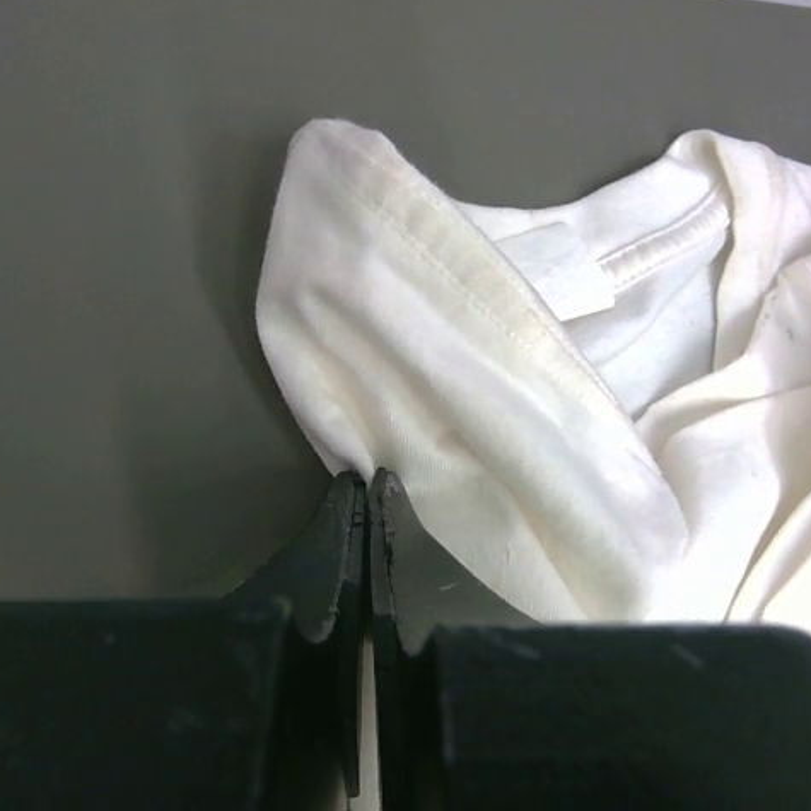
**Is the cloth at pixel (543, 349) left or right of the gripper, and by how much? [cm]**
Right by 3.6 centimetres.

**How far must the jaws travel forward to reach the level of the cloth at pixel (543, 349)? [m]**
0.017 metres.

